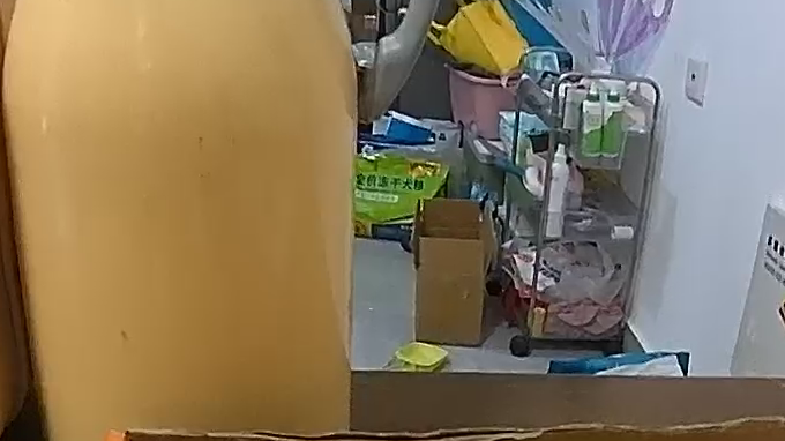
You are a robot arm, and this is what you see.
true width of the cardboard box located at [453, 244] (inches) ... 6.8
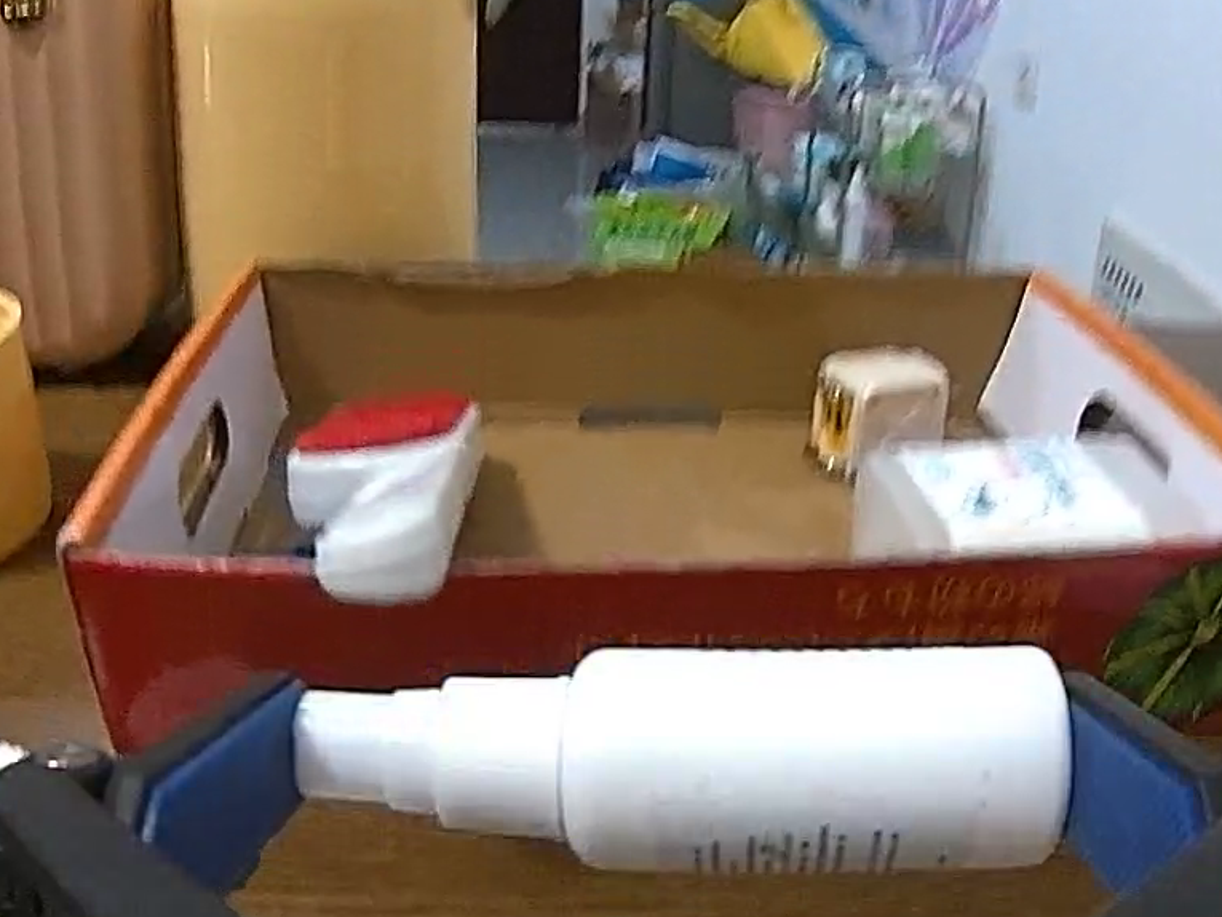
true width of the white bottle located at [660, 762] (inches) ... 1.0
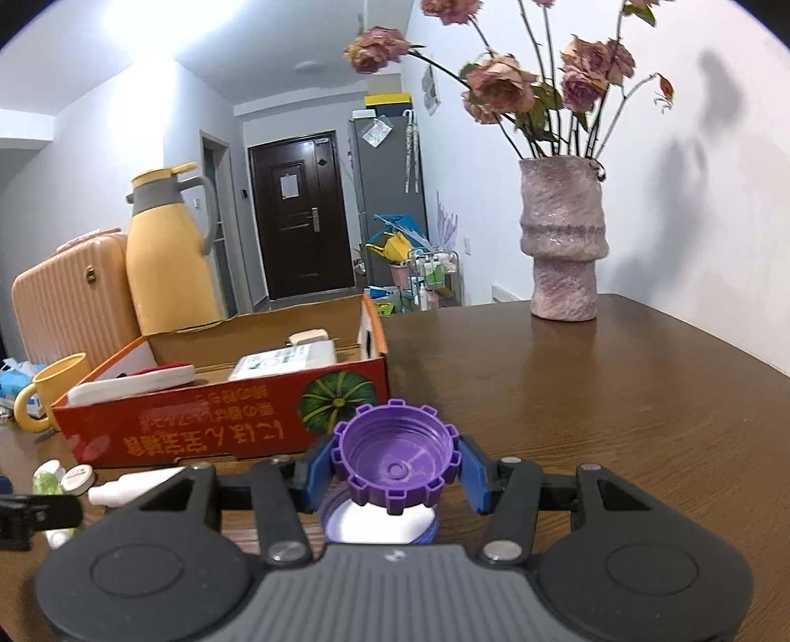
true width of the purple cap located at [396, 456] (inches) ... 1.7
